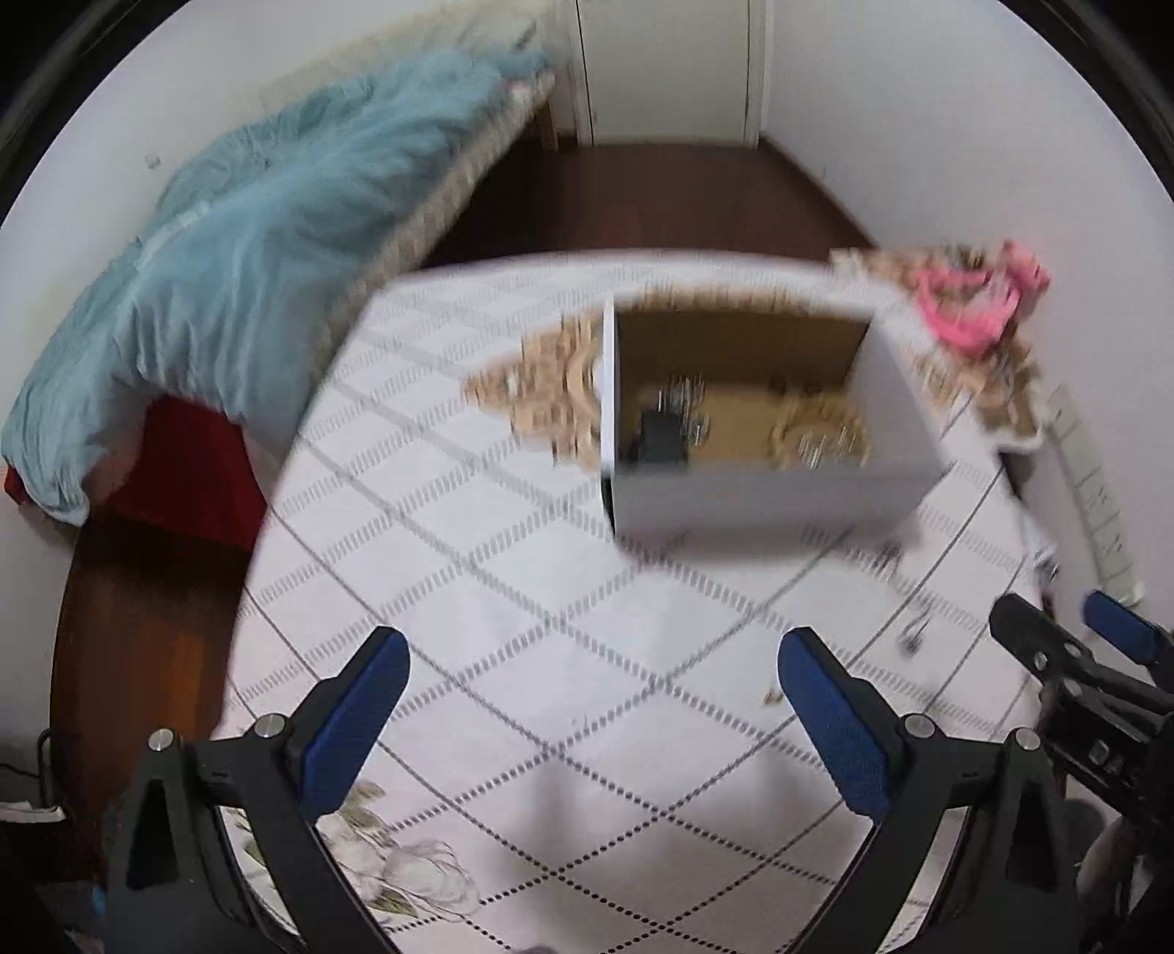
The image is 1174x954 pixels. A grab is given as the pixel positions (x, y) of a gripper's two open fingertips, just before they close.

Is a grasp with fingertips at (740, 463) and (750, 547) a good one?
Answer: Yes

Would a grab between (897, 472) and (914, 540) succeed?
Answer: No

